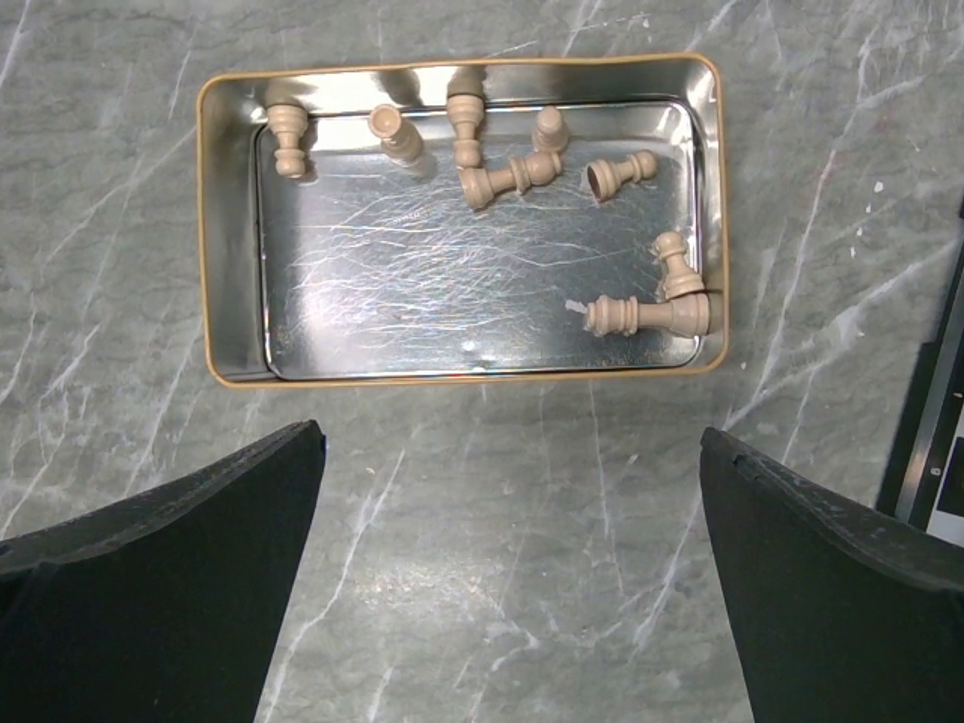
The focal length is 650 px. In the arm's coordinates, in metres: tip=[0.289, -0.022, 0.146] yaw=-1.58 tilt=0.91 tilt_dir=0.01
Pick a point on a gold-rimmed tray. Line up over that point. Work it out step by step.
Gold-rimmed tray: pixel (461, 71)
Spot straight below the gripper: (527, 411)
Gap right in the picture ≈ -0.024 m
Gap up in the picture ≈ 0.127 m
Picture right, in the arm's axes = (cos(yaw), sin(yaw)) = (cos(-1.58), sin(-1.58)) = (-0.009, -1.000)
Picture up, in the arm's axes = (-sin(yaw), cos(yaw)) = (1.000, -0.009)
Move = gap right × picture right + gap up × picture up = -0.024 × (-0.009, -1.000) + 0.127 × (1.000, -0.009) = (0.127, 0.023) m
Target = tip + move = (0.289, -0.022) + (0.127, 0.023) = (0.416, 0.001) m
Length of the move = √(0.127² + 0.023²) = 0.129 m
Lined up to begin with (within 0.02 m)? 0.129 ≥ 0.02, so no
